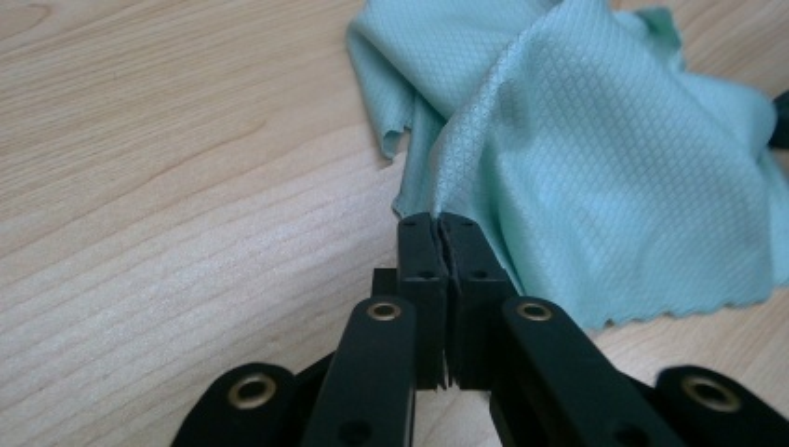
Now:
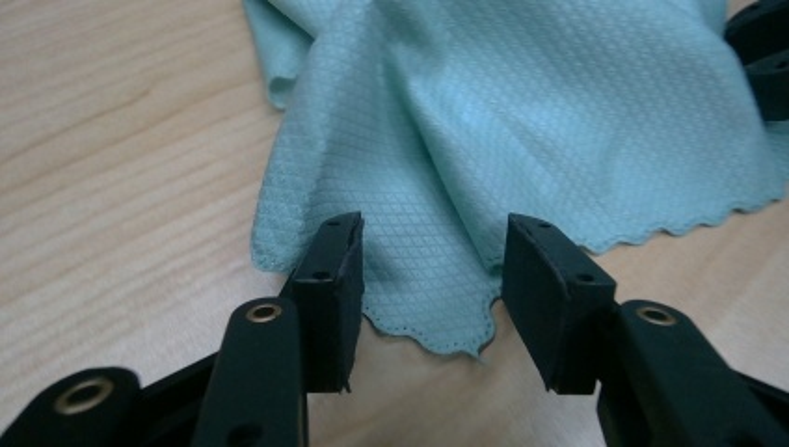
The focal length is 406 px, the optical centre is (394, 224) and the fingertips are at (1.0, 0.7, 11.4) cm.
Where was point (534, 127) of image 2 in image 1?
[594, 214]
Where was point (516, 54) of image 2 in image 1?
[593, 150]
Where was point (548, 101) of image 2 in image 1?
[609, 194]
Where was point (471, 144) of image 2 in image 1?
[544, 223]
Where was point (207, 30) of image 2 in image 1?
[312, 63]
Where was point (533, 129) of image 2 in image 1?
[593, 216]
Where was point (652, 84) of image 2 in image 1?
[694, 196]
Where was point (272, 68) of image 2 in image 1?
[386, 120]
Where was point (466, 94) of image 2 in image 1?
[543, 175]
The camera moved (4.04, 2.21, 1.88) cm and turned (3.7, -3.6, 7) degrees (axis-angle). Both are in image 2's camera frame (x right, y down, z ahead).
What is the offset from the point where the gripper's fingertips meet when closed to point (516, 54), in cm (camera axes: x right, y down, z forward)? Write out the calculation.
In image 1: (593, 150)
Lens distortion: small
With the camera's turn undone = (593, 150) rotated by (-3.7, 3.6, -7) degrees = (614, 149)
Disparity in x = 614 - 516 = 98 px
Pixels from centre = 614 - 394 = 220 px
Depth = (focal length × move right - pixels from centre × move ahead) / disparity = (406 × 4.04 - 220 × 1.88) / 98 = (1640.24 - 413.6) / 98 = 1226.64 / 98 = 12.5 cm
Right of the camera = (x - centre x) × depth / focal length = (516 - 394) × 12.5 / 406 = 3.8 cm
Down from the camera = (y - centre y) × depth / focal length = (54 - 224) × 12.5 / 406 = -5.2 cm
Offset = (right, down, depth) - fingertips = (3.8, -5.2, 12.5) - (1.0, 0.7, 11.4) = (2.8, -5.9, 1.1) cm
Between the fingers? no
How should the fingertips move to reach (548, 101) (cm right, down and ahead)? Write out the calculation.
In image 1: (609, 194)
Lens distortion: small
With the camera's turn undone = (609, 194) rotated by (-3.7, 3.6, -7) degrees = (638, 191)
Disparity in x = 638 - 548 = 90 px
Pixels from centre = 638 - 394 = 244 px
Depth = (focal length × move right - pixels from centre × move ahead) / disparity = (406 × 4.04 - 244 × 1.88) / 90 = (1640.24 - 458.72) / 90 = 1181.52 / 90 = 13.1 cm
Right of the camera = (x - centre x) × depth / focal length = (548 - 394) × 13.1 / 406 = 5.0 cm
Down from the camera = (y - centre y) × depth / focal length = (101 - 224) × 13.1 / 406 = -4.0 cm
Offset = (right, down, depth) - fingertips = (5.0, -4.0, 13.1) - (1.0, 0.7, 11.4) = (4.0, -4.7, 1.7) cm
Between the fingers? no
